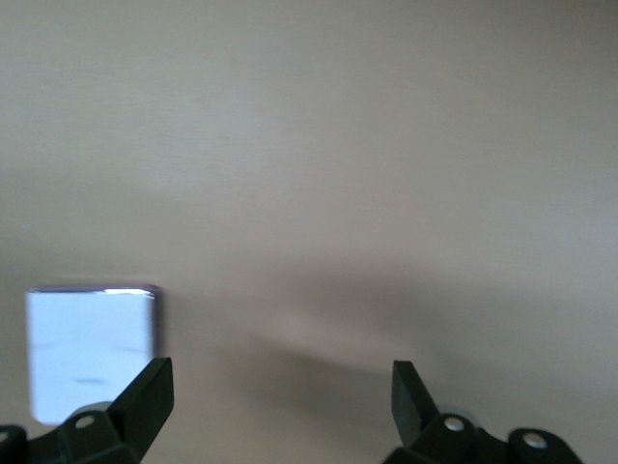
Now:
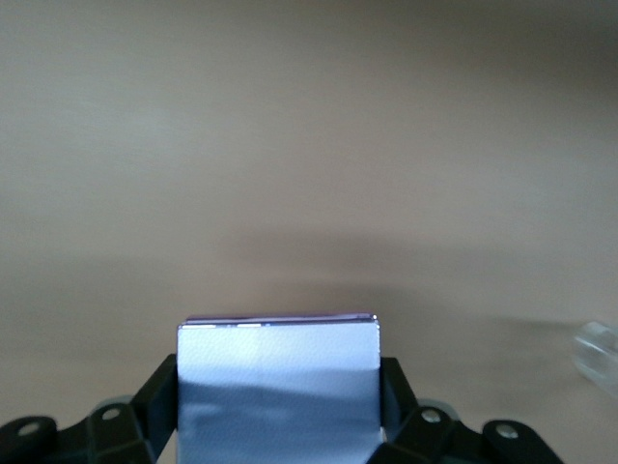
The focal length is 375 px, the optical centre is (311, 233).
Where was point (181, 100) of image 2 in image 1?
[378, 61]
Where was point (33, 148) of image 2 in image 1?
[178, 105]
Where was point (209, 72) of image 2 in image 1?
[422, 27]
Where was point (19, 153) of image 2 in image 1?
[160, 109]
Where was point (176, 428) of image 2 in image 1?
on the gripper
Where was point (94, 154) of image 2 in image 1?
[252, 120]
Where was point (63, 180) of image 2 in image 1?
[207, 150]
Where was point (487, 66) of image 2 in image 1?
out of view
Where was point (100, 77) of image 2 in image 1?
[278, 21]
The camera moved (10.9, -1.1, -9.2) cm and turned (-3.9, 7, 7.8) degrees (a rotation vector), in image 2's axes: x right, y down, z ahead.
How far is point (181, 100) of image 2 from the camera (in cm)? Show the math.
Same point in image 1: (378, 61)
Lens distortion: small
With the camera's turn undone = (378, 61) rotated by (3.9, -7, -7.8) degrees = (307, 26)
Disparity in x = 307 - 181 = 126 px
Pixels from centre = 307 - 311 = -4 px
Depth = (focal length * move right - pixels from centre * move ahead) / disparity = (375 * 10.9 - (-4) * (-9.2)) / 126 = (4087.5 - 36.8) / 126 = 4050.7 / 126 = 32.1 cm
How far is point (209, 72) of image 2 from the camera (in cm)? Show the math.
Same point in image 1: (422, 27)
Lens distortion: small
With the camera's turn undone = (422, 27) rotated by (3.9, -7, -7.8) degrees = (346, -12)
Disparity in x = 346 - 209 = 137 px
Pixels from centre = 346 - 311 = 35 px
Depth = (focal length * move right - pixels from centre * move ahead) / disparity = (375 * 10.9 - 35 * (-9.2)) / 137 = (4087.5 - (-322)) / 137 = 4409.5 / 137 = 32.2 cm
